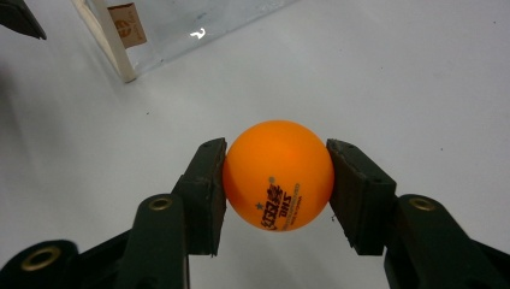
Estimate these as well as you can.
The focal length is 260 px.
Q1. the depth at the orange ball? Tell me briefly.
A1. The orange ball lies at roughly 65 mm from the camera.

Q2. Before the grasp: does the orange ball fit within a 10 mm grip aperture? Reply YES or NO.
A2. NO

